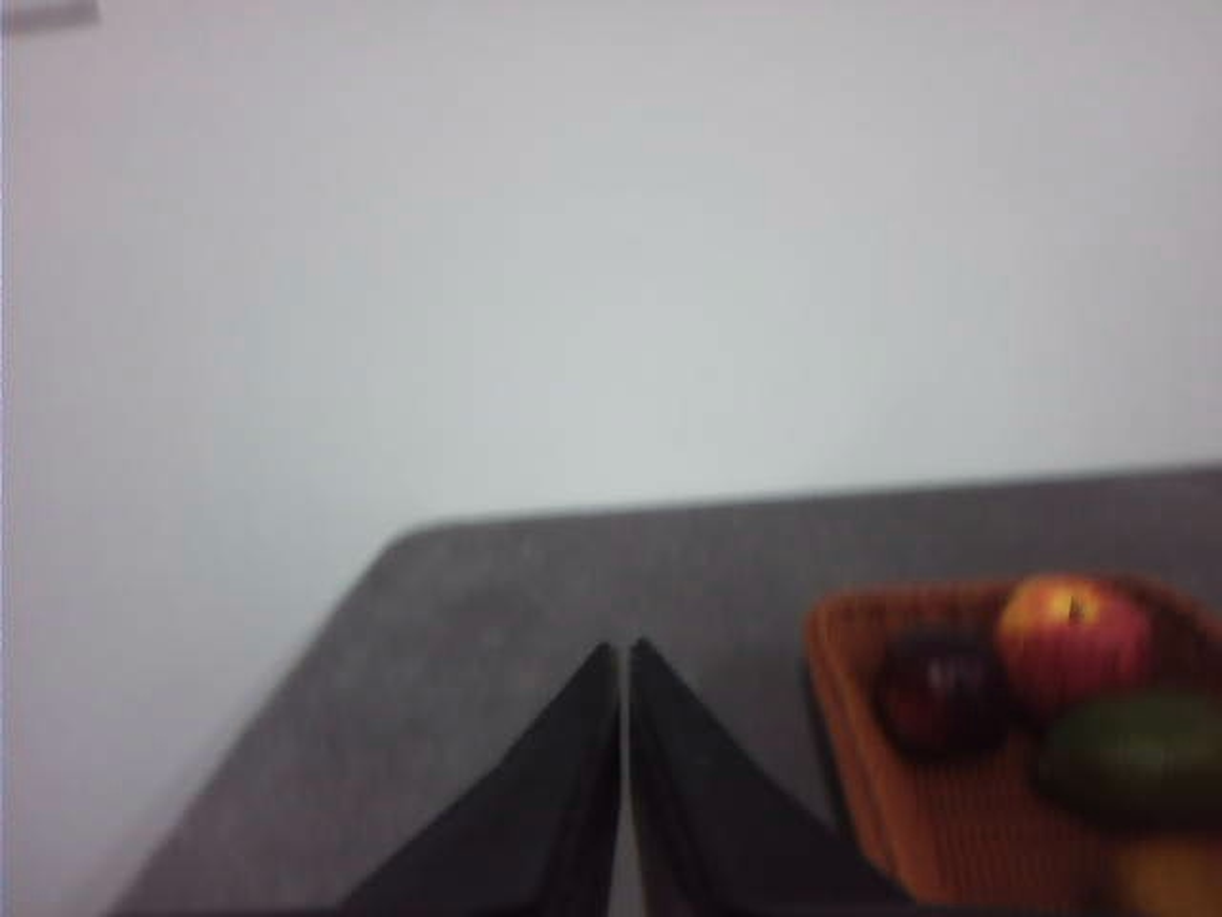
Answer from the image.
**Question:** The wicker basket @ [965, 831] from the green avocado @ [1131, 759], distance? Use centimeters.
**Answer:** 7.4 cm.

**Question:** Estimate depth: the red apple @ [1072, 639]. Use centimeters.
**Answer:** 39.8 cm.

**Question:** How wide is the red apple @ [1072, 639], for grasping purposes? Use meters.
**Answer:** 0.067 m.

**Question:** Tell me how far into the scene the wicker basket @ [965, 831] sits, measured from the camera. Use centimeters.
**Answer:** 37.7 cm.

